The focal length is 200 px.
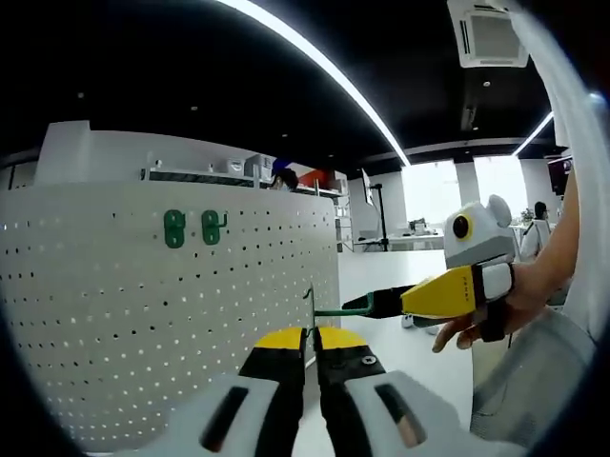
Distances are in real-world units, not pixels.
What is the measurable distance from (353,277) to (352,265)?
0.384 meters

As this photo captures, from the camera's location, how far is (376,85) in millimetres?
2223

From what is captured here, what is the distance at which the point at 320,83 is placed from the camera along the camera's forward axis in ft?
6.967

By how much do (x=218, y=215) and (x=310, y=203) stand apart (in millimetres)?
214

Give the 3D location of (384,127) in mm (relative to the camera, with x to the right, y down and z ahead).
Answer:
(1282, -1760, 2852)

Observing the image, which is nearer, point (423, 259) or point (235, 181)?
point (423, 259)

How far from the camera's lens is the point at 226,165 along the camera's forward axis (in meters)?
2.484

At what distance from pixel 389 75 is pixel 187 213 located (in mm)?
3061

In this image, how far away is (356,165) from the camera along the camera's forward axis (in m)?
5.181

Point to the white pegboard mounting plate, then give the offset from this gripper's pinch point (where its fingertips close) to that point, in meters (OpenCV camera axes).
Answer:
(143, 314), offset (-0.181, 0.041, 0.031)

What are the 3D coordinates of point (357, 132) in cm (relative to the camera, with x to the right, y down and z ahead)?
(100.2, -199.0, 357.9)

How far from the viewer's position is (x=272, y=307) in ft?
1.040

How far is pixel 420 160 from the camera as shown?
468.5cm

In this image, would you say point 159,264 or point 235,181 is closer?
point 159,264

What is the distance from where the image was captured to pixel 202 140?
252.4cm

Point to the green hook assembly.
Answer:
(329,313)

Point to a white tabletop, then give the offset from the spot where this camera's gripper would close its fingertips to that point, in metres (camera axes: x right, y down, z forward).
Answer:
[405, 347], offset (0.238, 0.226, 0.260)

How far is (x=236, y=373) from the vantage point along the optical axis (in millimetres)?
242

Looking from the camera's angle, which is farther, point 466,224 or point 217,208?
point 217,208

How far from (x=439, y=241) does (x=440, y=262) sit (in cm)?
224.7
